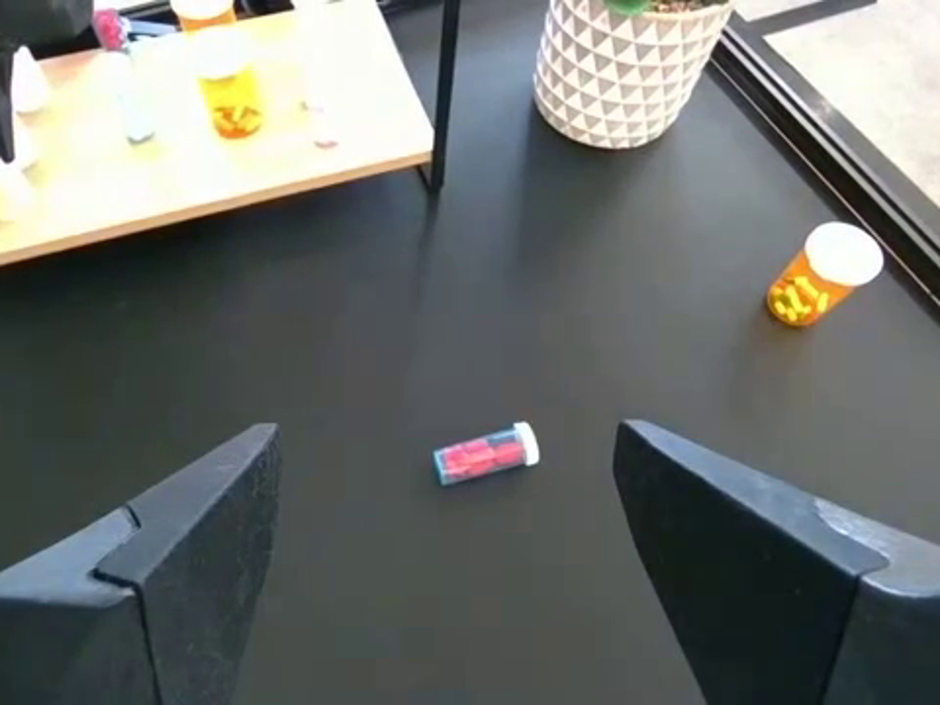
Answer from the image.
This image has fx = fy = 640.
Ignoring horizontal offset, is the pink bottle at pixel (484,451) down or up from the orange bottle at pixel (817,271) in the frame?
down
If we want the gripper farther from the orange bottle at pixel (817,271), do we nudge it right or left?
left
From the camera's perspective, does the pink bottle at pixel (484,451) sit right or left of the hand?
right
